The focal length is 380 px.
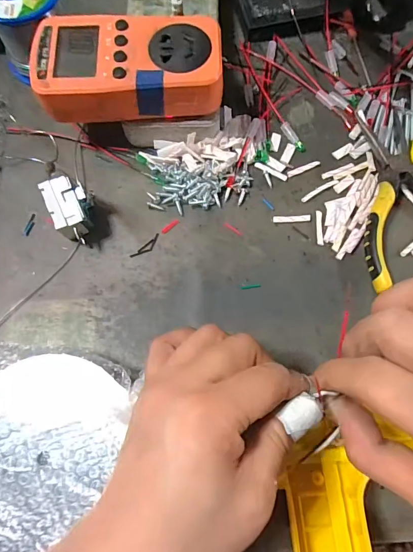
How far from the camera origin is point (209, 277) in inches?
10.79

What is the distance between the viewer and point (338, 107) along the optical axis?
1.037 ft

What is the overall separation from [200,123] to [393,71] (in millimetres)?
184

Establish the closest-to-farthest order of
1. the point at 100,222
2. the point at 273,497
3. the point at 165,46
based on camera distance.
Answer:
the point at 273,497 < the point at 165,46 < the point at 100,222

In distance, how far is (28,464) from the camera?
21.3cm

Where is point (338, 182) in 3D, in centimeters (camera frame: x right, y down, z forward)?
(10.4, -7.3, 29.6)

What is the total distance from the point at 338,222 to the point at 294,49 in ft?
0.557

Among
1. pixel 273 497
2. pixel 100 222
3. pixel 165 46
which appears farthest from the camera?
pixel 100 222

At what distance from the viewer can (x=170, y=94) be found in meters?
0.254

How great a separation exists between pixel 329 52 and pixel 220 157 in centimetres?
14.4

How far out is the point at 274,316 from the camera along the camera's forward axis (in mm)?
265

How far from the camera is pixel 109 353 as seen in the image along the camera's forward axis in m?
0.257

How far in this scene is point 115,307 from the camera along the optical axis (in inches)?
10.58

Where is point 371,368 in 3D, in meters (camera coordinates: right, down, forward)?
(0.067, 0.038, 0.152)

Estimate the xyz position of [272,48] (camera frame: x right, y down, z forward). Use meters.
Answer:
(0.059, -0.202, 0.335)

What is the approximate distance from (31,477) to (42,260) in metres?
0.146

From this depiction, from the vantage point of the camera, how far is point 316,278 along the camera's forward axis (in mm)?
272

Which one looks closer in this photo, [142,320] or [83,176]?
[142,320]

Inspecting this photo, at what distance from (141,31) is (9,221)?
0.553ft

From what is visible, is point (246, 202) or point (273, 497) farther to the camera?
point (246, 202)

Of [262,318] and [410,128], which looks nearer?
[262,318]

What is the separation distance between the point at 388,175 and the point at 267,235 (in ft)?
0.335

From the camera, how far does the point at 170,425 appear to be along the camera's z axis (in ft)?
0.495
